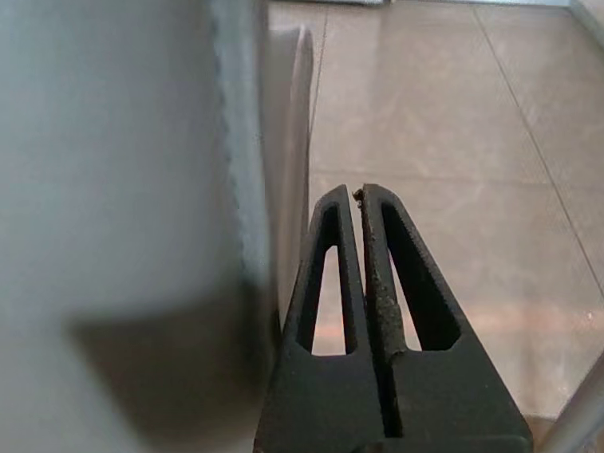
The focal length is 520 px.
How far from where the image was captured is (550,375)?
2.871 ft

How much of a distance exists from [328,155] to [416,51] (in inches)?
29.80

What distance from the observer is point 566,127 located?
57.86 inches

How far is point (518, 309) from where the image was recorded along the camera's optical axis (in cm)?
98.2

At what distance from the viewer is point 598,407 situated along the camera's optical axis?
1.894 ft

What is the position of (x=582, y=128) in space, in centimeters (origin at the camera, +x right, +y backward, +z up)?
(82.7, -147.0, 29.0)

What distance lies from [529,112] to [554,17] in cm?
88.6

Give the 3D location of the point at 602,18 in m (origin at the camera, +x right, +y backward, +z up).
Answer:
(1.101, -1.809, 0.759)

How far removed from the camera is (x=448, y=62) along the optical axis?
1781 millimetres

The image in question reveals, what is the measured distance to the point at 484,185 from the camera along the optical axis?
126.9cm

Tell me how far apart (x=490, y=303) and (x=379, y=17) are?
1.496 m

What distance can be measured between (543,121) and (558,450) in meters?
1.097

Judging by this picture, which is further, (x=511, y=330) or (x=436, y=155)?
(x=436, y=155)

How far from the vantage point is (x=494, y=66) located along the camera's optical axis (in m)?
1.763

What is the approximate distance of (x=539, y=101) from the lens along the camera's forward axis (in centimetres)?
158.2

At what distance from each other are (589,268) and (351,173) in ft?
1.898

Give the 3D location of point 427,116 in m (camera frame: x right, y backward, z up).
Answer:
(0.377, -1.511, 0.327)

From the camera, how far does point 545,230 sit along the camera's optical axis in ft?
3.753

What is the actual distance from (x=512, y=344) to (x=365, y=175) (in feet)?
1.787
